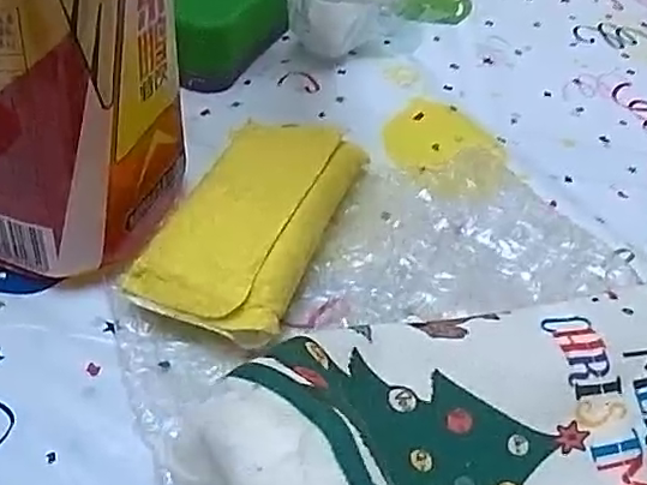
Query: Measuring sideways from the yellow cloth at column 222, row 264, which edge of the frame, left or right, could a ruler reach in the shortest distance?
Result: left
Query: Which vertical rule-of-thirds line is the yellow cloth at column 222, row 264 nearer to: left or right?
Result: left
